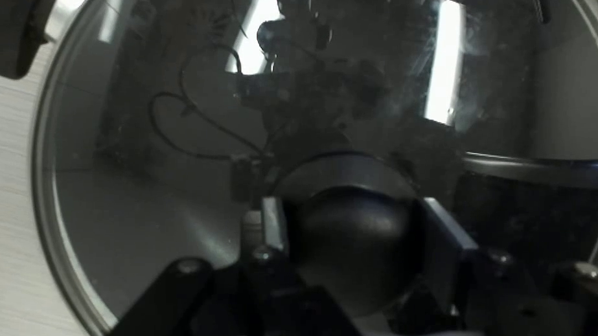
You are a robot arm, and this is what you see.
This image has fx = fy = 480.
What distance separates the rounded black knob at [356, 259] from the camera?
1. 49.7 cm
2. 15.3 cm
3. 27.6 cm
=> 2
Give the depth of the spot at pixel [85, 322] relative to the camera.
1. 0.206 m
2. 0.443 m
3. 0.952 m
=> 1
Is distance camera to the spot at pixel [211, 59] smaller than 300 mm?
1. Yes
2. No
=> 1
